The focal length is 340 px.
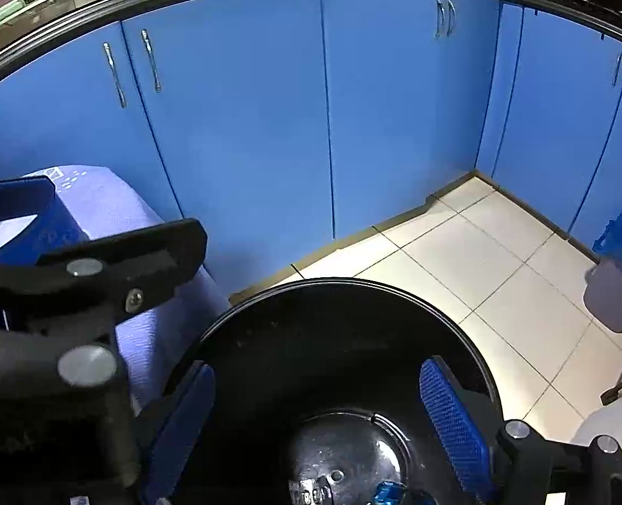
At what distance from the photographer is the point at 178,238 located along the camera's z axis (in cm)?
8.6

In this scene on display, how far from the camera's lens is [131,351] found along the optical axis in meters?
0.148

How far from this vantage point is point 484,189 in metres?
1.219

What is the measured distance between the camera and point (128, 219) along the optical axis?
0.228m

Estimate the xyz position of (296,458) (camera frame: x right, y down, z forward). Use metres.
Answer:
(-0.018, 0.235, 0.340)

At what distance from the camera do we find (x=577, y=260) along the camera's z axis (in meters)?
0.923

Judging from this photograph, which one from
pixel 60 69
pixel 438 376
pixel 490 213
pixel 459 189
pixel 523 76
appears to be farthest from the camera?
pixel 459 189

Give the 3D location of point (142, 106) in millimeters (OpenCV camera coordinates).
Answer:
(-281, -247, 484)

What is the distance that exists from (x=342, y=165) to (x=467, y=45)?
1.796 feet

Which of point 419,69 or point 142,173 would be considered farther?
point 419,69

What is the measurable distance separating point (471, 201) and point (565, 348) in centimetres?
64.7

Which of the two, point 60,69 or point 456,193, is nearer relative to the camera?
point 60,69

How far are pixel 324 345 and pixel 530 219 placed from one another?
1.137 metres

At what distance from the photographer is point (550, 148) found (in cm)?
90.2

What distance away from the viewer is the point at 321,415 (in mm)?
374

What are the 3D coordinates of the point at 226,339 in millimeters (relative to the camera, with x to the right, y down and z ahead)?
(-65, 66, 251)

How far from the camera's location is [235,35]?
1.639 ft

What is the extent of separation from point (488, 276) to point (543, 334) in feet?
0.805

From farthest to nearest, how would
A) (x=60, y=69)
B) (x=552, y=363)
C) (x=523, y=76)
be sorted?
(x=523, y=76) > (x=552, y=363) > (x=60, y=69)

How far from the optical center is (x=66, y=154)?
44.1 cm

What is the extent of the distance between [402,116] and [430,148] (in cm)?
19.9

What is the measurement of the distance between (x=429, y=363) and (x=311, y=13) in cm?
66.5

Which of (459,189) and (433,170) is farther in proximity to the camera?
(459,189)
